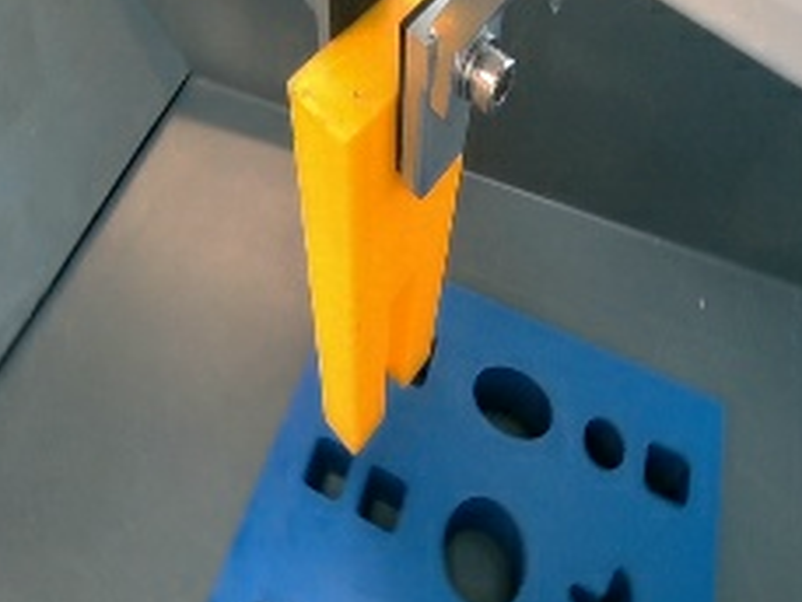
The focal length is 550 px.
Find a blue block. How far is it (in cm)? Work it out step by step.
Pixel: (544, 505)
Edges: (260, 486), (719, 486)
Apparent size = 719 - 260 = 459 px
True size ≈ 24.6 cm
Depth = focal length · true size / apparent size = 550 · 24.6 / 459 = 29.5 cm
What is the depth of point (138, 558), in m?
0.336
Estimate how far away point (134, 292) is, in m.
0.425
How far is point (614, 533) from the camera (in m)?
0.280
